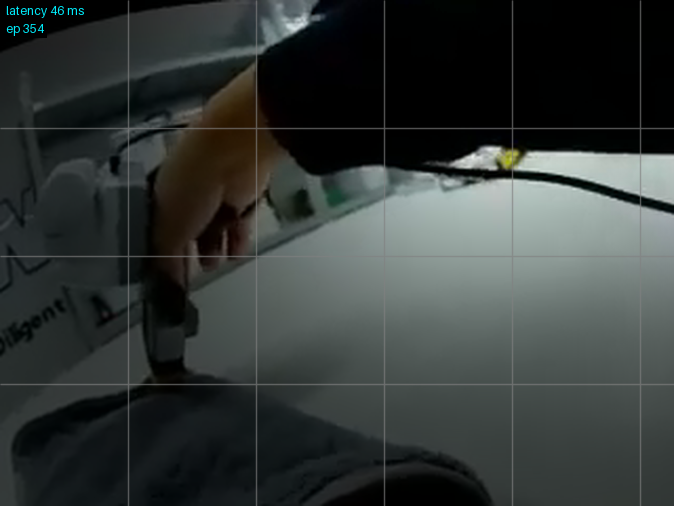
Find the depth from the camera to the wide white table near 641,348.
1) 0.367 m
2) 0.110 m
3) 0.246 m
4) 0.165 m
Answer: 4
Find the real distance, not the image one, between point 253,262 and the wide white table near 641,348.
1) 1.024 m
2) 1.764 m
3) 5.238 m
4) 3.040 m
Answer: 1
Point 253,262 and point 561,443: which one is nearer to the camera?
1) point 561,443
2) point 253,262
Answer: 1
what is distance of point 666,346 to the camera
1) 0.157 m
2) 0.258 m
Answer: 1
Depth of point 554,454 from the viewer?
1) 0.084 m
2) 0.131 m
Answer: 2
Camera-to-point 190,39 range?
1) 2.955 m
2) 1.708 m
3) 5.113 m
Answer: 1
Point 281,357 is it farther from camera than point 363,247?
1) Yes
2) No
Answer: 2
